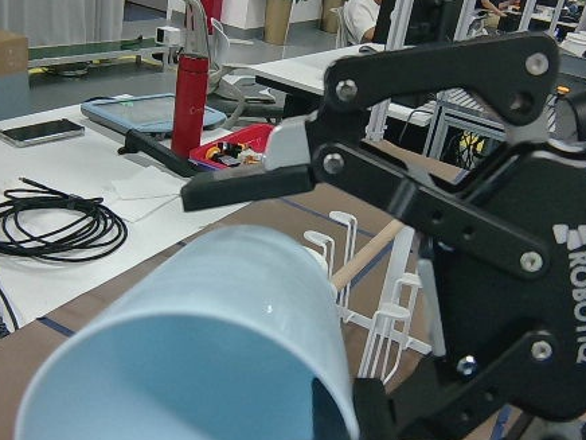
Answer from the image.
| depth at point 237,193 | 17.3 cm |
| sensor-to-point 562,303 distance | 17.1 cm |
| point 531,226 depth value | 16.8 cm |
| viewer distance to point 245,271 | 15.8 cm |
